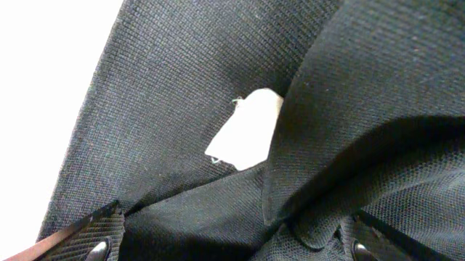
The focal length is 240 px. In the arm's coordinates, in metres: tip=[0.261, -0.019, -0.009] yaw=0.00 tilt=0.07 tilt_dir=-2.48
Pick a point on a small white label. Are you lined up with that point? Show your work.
Small white label: pixel (247, 136)
Spot straight below the gripper: (231, 203)
Gap right in the image ~ 0.005 m
Gap up in the image ~ 0.033 m
Image right, in the arm's axes = (cos(yaw), sin(yaw)) = (cos(0.00), sin(0.00)) = (1.000, 0.000)
Image up, in the arm's axes = (-sin(yaw), cos(yaw)) = (0.000, 1.000)
Move = gap right * image right + gap up * image up = 0.005 * (1.000, 0.000) + 0.033 * (0.000, 1.000) = (0.005, 0.033) m
Goal = tip + move = (0.261, -0.019) + (0.005, 0.033) = (0.266, 0.014) m
Length of the move = sqrt(0.005**2 + 0.033**2) = 0.033 m
Lined up (within 0.02 m)? 0.033 >= 0.02, so no
